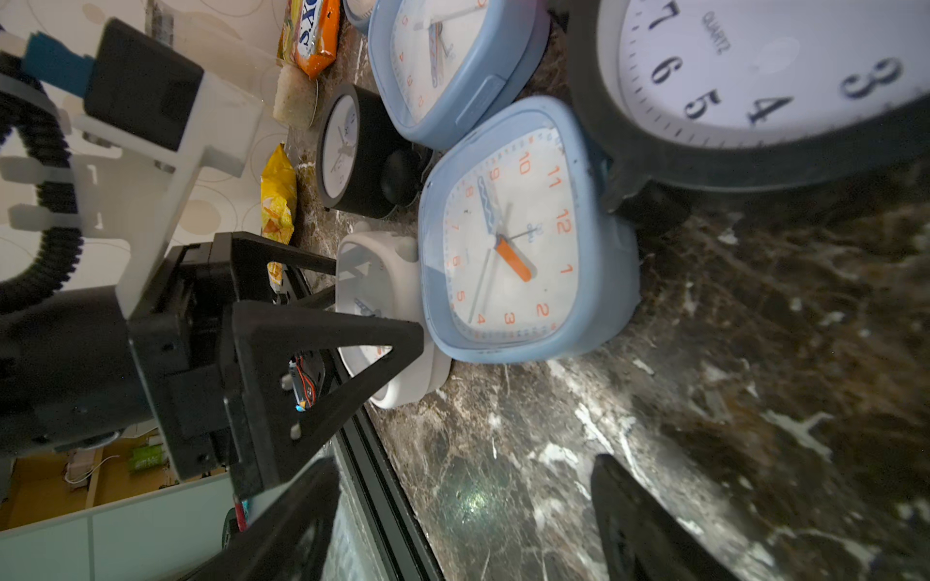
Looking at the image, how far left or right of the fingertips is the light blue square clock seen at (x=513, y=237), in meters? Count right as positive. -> +0.019
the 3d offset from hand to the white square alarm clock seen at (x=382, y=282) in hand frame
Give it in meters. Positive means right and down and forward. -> (-0.045, -0.012, +0.096)
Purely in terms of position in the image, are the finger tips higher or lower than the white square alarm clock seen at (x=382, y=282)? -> lower
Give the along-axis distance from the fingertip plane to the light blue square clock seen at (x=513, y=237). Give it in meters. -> 0.064
